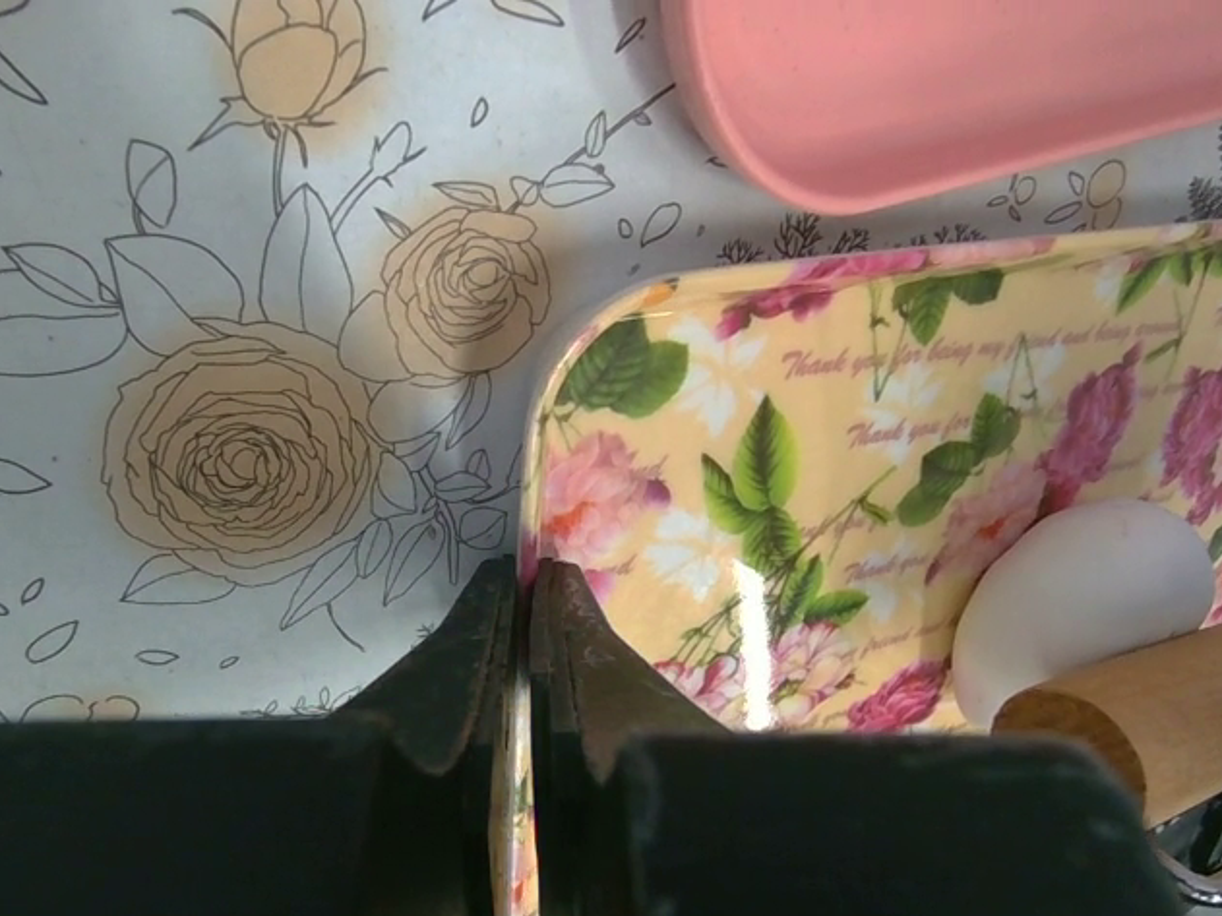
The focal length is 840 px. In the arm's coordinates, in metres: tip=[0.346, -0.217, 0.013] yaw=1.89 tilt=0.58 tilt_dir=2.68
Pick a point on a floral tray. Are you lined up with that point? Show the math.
Floral tray: at (820, 421)
Going straight down, the gripper lands at: (523, 570)
Offset right in the picture ~ 0.061 m
Offset up in the picture ~ 0.020 m
Picture right, in the arm's axes = (cos(yaw), sin(yaw)) = (cos(1.89), sin(1.89)) = (-0.314, 0.949)
Picture up, in the arm's axes = (-sin(yaw), cos(yaw)) = (-0.949, -0.314)
Move = offset right * picture right + offset up * picture up = 0.061 * (-0.314, 0.949) + 0.020 * (-0.949, -0.314) = (-0.038, 0.052) m
New position = tip + move = (0.346, -0.217) + (-0.038, 0.052) = (0.308, -0.165) m
Distance to move = sqrt((-0.038)**2 + 0.052**2) = 0.064 m
Lined up (within 0.02 m)? 0.064 >= 0.02, so no
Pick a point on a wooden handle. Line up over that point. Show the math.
Wooden handle: at (1197, 707)
Going straight down, the gripper lands at: (523, 570)
Offset right in the picture ~ 0.131 m
Offset up in the picture ~ -0.038 m
Picture right, in the arm's axes = (cos(yaw), sin(yaw)) = (cos(1.89), sin(1.89)) = (-0.314, 0.949)
Picture up, in the arm's axes = (-sin(yaw), cos(yaw)) = (-0.949, -0.314)
Move = offset right * picture right + offset up * picture up = 0.131 * (-0.314, 0.949) + (-0.038) * (-0.949, -0.314) = (-0.005, 0.136) m
New position = tip + move = (0.346, -0.217) + (-0.005, 0.136) = (0.341, -0.081) m
Distance to move = sqrt((-0.005)**2 + 0.136**2) = 0.136 m
Lined up before the move (within 0.02 m)? 0.136 >= 0.02, so no
